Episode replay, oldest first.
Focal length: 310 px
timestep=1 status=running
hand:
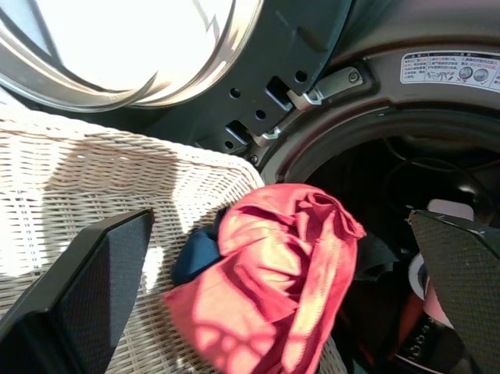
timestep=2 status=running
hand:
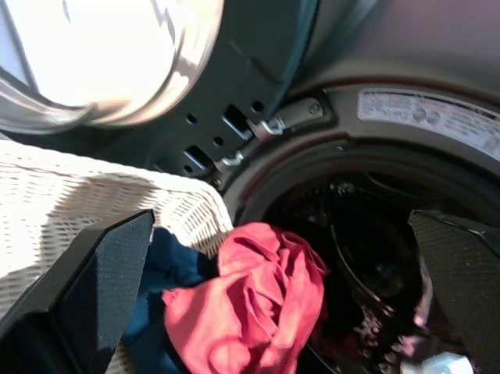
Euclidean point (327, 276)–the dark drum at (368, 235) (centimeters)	7.4
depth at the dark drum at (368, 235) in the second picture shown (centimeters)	28.8
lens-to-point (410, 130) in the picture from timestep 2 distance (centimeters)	22.6
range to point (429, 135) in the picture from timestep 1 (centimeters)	25.0
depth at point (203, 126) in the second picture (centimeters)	27.5
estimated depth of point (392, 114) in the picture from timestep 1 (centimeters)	26.7
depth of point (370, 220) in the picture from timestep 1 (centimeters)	33.1
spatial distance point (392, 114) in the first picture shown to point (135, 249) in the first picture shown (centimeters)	25.1
